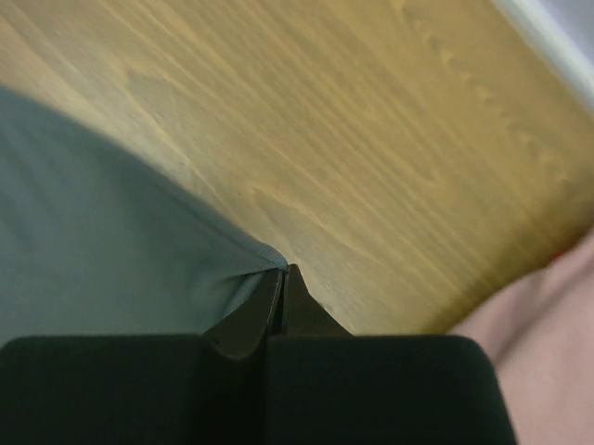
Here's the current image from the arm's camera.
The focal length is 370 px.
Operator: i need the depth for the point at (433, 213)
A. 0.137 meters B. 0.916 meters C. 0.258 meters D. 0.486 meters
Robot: C
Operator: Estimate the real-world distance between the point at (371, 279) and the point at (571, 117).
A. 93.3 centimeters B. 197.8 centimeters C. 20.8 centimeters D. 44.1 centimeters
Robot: C
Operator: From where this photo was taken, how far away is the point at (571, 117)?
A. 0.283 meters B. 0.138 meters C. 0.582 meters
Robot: A
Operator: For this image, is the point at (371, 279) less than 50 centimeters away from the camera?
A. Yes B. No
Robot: A
